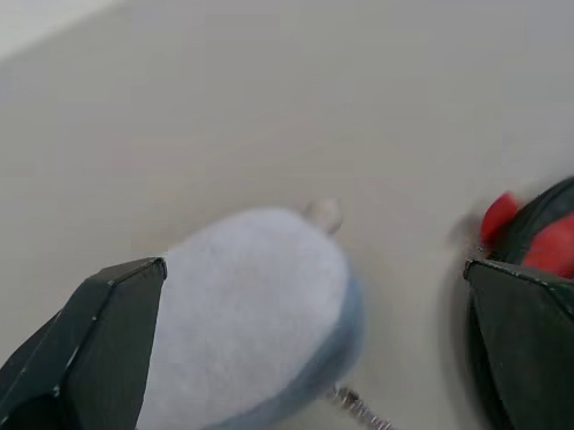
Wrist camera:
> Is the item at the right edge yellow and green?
No, it's red and black.
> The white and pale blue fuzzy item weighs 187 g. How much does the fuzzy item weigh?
It weighs 187 g.
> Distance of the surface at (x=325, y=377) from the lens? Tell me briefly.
0.160 m or so.
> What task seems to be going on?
Picking up a soft plush item
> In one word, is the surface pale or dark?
Pale
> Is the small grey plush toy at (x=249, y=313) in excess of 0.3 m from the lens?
no
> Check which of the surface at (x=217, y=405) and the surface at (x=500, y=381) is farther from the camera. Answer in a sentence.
The surface at (x=217, y=405) sits farther back.
